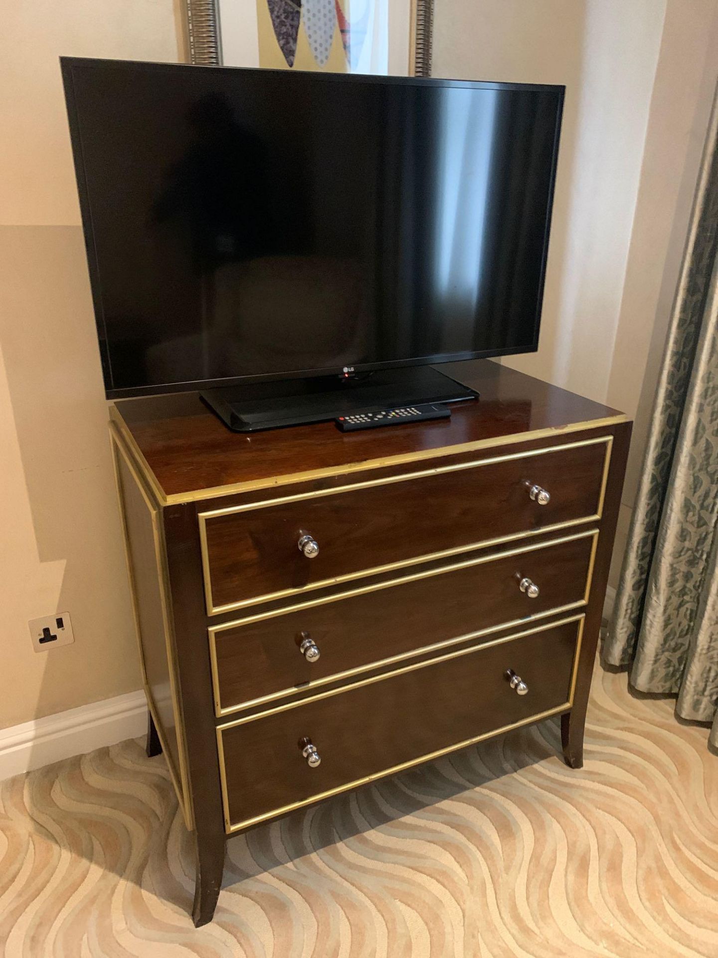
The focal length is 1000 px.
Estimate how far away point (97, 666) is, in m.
2.00
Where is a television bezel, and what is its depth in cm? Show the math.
Location: (309, 76)
Edges: (84, 217), (550, 221)
Size in pixels = √((550 - 84)² + (221 - 217)²) = 466 px
Actual size ≈ 70.0 cm
Distance = focal length × actual size / size in pixels = 1000 × 70.0 / 466 = 150.2 cm
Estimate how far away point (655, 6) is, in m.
2.00
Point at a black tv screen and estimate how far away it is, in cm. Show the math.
Location: (307, 219)
Edges: (85, 219), (549, 219)
Size in pixels = 549 - 85 = 464 px
Actual size ≈ 73.4 cm
Distance = focal length × actual size / size in pixels = 1000 × 73.4 / 464 = 158.2 cm
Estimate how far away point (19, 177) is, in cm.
163.0
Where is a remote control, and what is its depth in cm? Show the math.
Location: (391, 417)
Edges: (336, 423), (450, 409)
Size in pixels = √((450 - 336)² + (423 - 409)²) = 115 px
Actual size ≈ 18.6 cm
Distance = focal length × actual size / size in pixels = 1000 × 18.6 / 115 = 161.7 cm
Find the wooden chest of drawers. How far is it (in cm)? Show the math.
Location: (360, 591)
Edges: (145, 679), (621, 484)
Size in pixels = √((621 - 145)² + (679 - 484)²) = 514 px
Actual size ≈ 82.0 cm
Distance = focal length × actual size / size in pixels = 1000 × 82.0 / 514 = 159.5 cm
